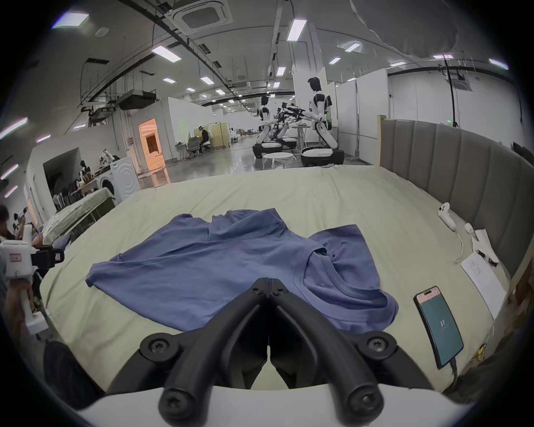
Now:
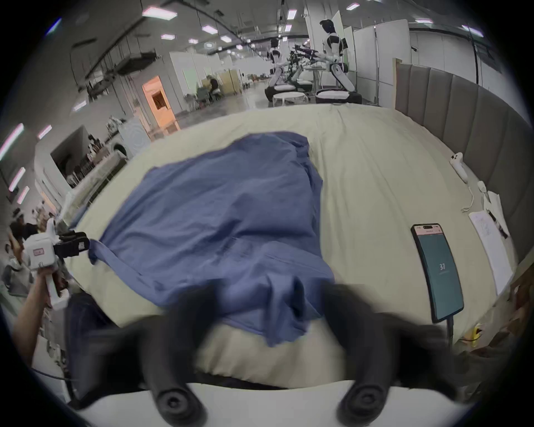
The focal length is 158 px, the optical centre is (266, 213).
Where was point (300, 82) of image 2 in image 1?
[286, 140]
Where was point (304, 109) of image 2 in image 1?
[298, 174]
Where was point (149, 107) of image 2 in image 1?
[141, 148]
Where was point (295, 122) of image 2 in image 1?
[292, 190]
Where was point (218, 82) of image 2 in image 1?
[209, 134]
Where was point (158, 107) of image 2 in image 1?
[151, 150]
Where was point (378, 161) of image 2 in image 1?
[377, 232]
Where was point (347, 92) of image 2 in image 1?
[331, 150]
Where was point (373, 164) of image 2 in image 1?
[373, 236]
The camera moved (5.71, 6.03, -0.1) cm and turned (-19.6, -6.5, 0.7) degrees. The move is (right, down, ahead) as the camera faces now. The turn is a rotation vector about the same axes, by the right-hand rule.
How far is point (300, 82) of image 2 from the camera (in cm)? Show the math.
In image 1: (286, 140)
Lens distortion: too large to triangulate
Depth ≈ 347.2 cm
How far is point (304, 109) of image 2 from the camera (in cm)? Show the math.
In image 1: (298, 174)
Lens distortion: too large to triangulate
Depth ≈ 72.2 cm
